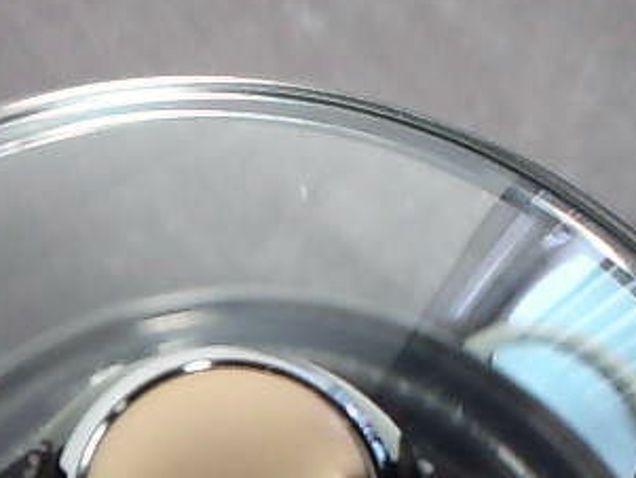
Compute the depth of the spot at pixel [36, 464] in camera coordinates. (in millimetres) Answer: The spot at pixel [36, 464] sits about 117 mm away.
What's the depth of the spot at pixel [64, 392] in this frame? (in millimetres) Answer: Maybe 212 mm.
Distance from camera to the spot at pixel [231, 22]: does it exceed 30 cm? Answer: yes
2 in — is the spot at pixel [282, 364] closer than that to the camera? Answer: no
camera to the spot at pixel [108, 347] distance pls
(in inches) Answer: I'd say 8.7 in.
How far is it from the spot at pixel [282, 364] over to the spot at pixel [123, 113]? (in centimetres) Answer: I get 9.8 cm.
